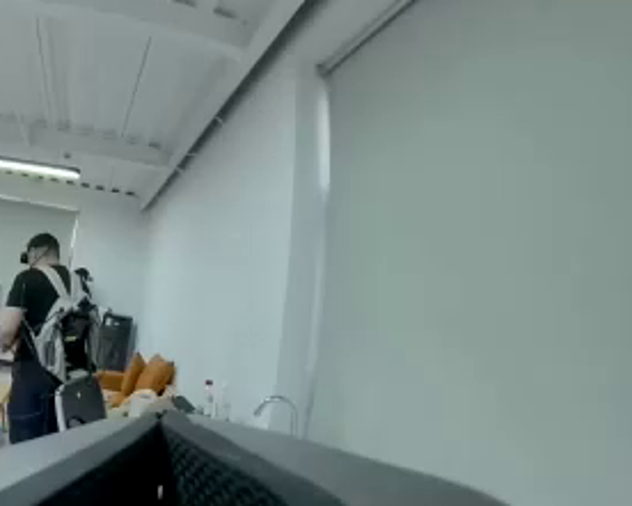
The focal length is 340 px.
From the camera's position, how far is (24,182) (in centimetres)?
303.5

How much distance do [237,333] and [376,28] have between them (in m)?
1.524

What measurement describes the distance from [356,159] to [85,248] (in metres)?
3.481

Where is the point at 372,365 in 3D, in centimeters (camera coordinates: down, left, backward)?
(38.7, -20.7, -126.2)

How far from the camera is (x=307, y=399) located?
4.796ft

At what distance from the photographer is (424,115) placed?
47.91 inches

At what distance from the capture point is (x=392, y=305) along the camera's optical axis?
4.071 ft

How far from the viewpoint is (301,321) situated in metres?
1.477

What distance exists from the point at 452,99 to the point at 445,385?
0.857m

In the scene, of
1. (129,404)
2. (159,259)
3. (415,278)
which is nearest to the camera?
(415,278)

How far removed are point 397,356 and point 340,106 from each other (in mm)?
1073

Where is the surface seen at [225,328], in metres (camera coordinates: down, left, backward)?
(0.413, 0.465, -1.818)

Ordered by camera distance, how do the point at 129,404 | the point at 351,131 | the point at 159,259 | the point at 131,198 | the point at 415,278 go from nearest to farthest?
the point at 415,278, the point at 351,131, the point at 129,404, the point at 159,259, the point at 131,198

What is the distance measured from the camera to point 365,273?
136.5 cm

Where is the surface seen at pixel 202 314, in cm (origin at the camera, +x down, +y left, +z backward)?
(40.3, 69.6, -211.7)

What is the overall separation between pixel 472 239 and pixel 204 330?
159.6cm

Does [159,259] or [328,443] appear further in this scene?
[159,259]

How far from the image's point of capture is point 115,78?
191.6cm

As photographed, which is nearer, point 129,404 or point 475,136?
point 475,136

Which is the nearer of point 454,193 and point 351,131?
point 454,193

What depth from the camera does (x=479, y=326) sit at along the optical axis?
98.7 cm

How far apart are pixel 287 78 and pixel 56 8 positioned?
1.187 metres

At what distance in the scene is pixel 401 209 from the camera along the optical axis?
4.158ft
